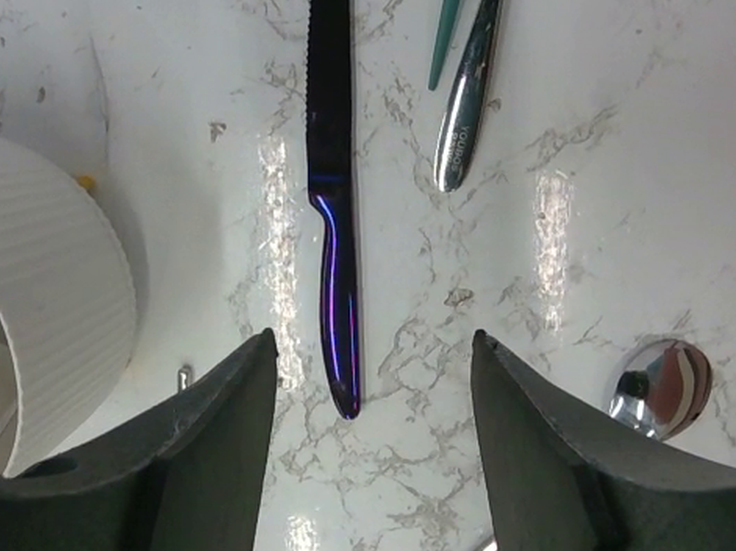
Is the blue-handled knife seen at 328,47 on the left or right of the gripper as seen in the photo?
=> left
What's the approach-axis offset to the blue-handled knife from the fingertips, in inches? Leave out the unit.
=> 5.7
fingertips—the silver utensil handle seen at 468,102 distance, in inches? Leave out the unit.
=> 5.2
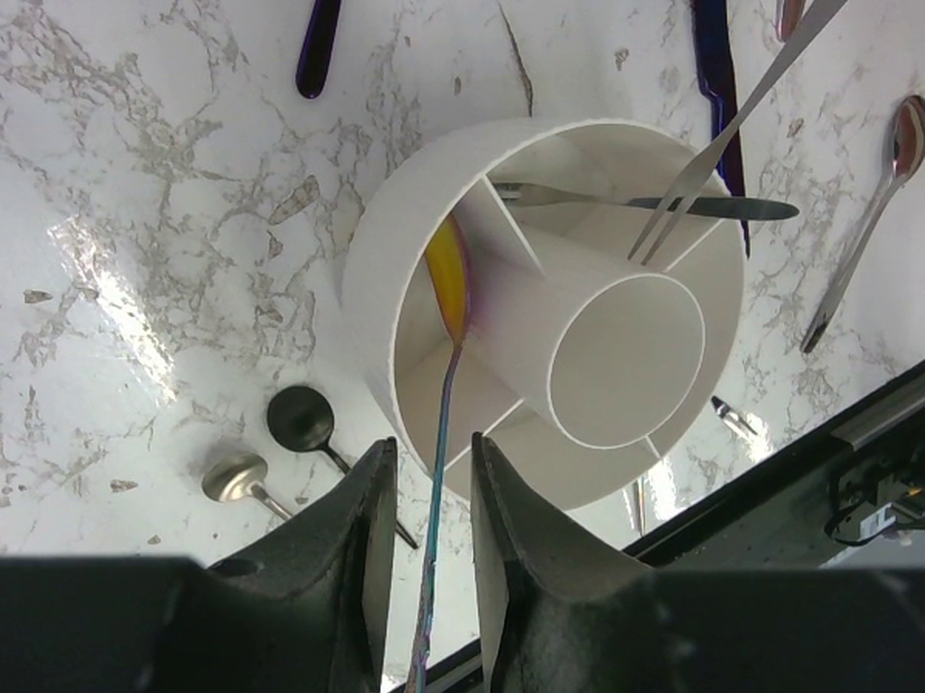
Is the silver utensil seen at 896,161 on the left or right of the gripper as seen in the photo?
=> right
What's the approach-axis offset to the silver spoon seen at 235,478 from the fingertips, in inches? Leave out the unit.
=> 2.3
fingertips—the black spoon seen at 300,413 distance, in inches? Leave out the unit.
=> 5.9
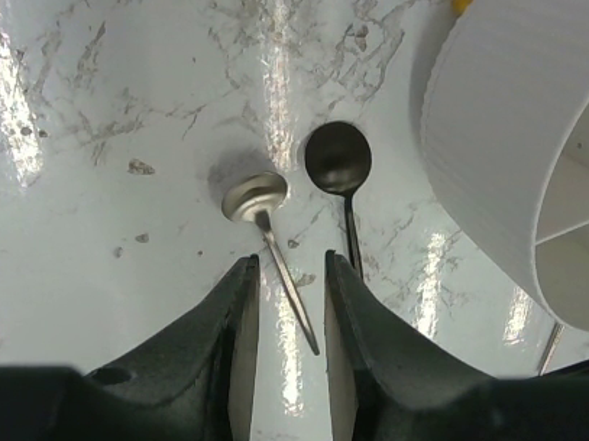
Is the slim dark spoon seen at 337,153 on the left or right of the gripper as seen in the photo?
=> right
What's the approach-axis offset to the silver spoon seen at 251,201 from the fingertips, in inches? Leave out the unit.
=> 2.7
